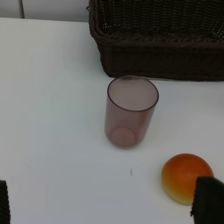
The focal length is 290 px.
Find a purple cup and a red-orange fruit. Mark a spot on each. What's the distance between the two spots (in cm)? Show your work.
Purple cup: at (130, 111), depth ≈ 37.9 cm
Red-orange fruit: at (186, 177), depth ≈ 38.2 cm
Offset in the image plane ≈ 11.3 cm
Depth offset = 38.2 − 37.9 = 0.3 cm
Straight-line distance = √(offset in the image plane² + depth offset²) = √(11.3² + 0.3²) = 11.3 cm
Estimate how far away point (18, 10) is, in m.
0.697
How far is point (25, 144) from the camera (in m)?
0.455
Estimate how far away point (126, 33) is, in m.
0.649
